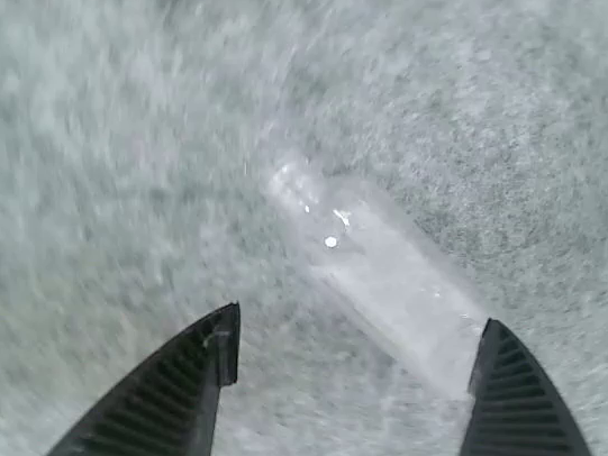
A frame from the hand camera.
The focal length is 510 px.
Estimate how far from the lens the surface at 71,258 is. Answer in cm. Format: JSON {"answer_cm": 20.1}
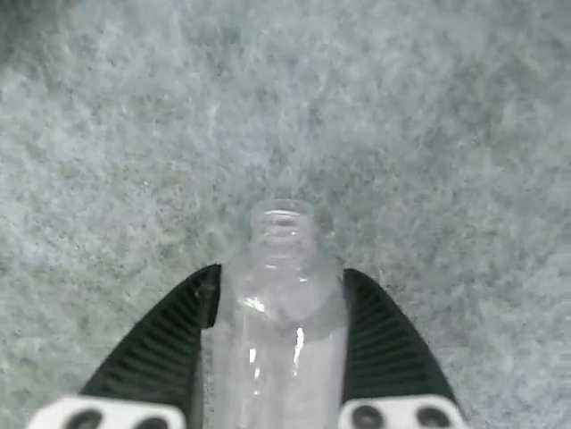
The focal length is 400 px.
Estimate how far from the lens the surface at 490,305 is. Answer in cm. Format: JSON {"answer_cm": 15.6}
